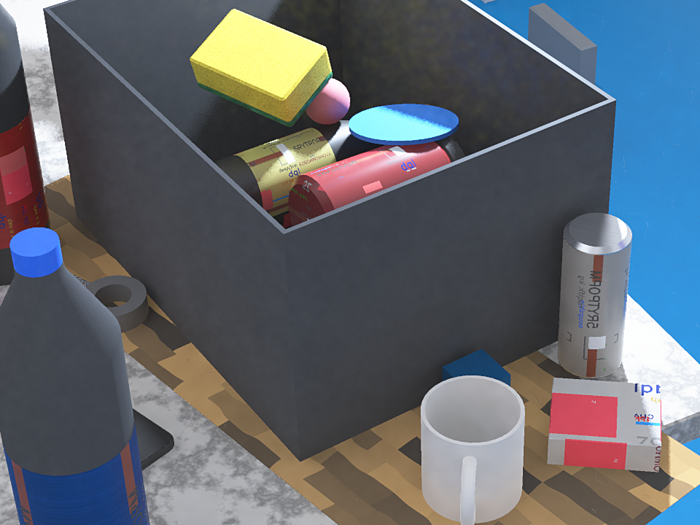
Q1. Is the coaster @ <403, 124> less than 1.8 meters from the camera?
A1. yep

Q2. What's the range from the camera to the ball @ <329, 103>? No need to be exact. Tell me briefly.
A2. The ball @ <329, 103> lies at roughly 1.5 meters from the camera.

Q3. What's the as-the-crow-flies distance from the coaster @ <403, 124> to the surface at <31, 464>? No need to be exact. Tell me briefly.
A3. Measured in 3D, the distance from the coaster @ <403, 124> to the surface at <31, 464> is 0.5 meters.

